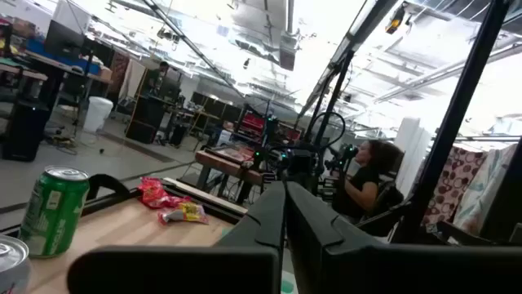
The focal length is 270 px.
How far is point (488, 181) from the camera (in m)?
2.544
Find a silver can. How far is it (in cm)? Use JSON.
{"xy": [15, 265], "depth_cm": 19.6}
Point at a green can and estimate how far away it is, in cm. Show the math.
Location: (53, 213)
Edge pixels: (39, 257), (68, 167)
Apparent span = sqrt((68 - 39)**2 + (257 - 167)**2) = 95 px
Actual span ~ 12.7 cm
Distance from the camera = focal length * actual span / apparent span = 270 * 12.7 / 95 = 36.1 cm
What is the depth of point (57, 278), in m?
0.350
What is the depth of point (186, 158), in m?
5.555
